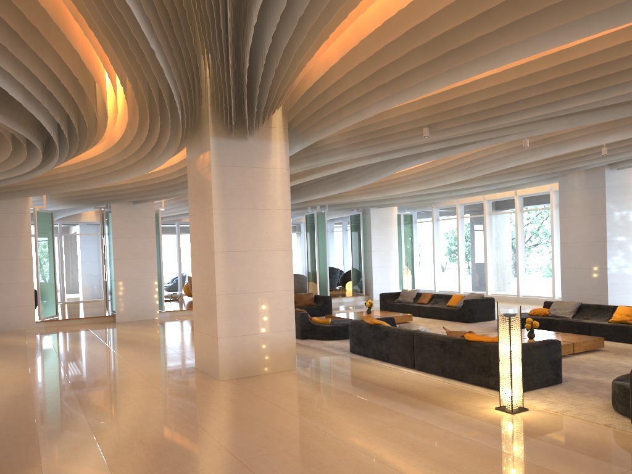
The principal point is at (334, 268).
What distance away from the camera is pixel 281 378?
798 centimetres

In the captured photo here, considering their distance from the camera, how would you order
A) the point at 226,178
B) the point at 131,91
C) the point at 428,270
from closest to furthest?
the point at 226,178 < the point at 131,91 < the point at 428,270

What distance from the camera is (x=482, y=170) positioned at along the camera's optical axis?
1259 cm

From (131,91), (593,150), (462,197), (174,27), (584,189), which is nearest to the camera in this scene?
(174,27)

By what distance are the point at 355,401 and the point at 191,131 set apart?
15.9ft

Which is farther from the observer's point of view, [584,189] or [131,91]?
[584,189]

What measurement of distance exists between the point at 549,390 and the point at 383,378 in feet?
7.23

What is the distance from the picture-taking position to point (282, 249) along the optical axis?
27.7 feet

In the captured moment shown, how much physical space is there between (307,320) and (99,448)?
21.4 feet

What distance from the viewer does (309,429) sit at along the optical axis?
18.3 ft

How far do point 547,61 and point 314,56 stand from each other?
2.68 m

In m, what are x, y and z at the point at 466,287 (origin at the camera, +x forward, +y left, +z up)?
(20.27, -4.86, -0.69)

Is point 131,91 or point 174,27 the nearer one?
point 174,27

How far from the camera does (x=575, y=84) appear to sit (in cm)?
656

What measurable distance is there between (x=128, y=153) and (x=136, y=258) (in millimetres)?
6917

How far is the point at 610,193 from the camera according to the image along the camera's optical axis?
12.6m

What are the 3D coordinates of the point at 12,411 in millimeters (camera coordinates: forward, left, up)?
(6683, 3935, -1743)

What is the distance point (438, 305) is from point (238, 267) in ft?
26.4

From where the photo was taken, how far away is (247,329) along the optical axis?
815cm

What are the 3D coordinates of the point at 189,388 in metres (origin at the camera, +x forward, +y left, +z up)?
(7.56, 2.00, -1.66)

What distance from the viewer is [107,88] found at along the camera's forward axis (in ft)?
31.2

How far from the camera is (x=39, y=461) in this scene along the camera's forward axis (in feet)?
16.2

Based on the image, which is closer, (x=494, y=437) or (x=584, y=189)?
(x=494, y=437)
